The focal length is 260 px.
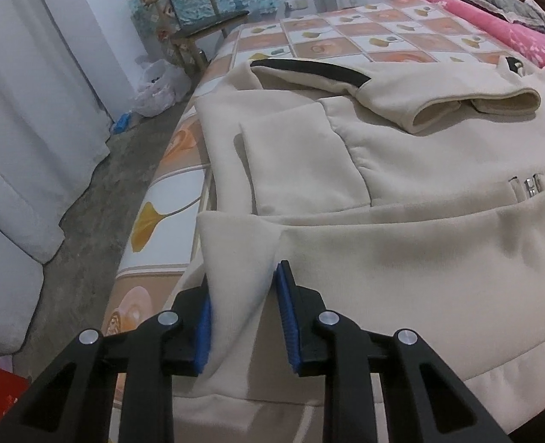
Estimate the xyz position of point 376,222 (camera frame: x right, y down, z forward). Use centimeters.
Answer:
(5.1, 0.1, 12.3)

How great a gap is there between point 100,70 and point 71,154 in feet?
2.216

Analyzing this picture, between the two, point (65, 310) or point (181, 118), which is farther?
point (65, 310)

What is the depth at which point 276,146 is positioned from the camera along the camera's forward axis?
0.167 m

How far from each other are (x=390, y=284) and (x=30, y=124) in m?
1.397

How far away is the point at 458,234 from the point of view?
0.355ft

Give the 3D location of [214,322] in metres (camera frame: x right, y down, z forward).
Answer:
(-0.021, 0.038, 0.093)

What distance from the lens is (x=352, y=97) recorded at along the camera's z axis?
19.3 centimetres

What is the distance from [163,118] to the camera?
1374mm

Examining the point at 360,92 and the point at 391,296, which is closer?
the point at 391,296

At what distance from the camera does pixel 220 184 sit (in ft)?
0.545

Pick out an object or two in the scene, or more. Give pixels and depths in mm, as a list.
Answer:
- bed (354,34): 359 mm
- cream jacket (439,240): 110 mm

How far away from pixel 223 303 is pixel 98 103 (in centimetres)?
194.5

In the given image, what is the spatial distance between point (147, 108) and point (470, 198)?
167.1 centimetres

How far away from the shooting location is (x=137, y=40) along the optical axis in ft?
4.628

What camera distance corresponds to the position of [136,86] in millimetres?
1427

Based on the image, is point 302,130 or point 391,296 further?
point 302,130

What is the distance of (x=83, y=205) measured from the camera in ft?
3.484
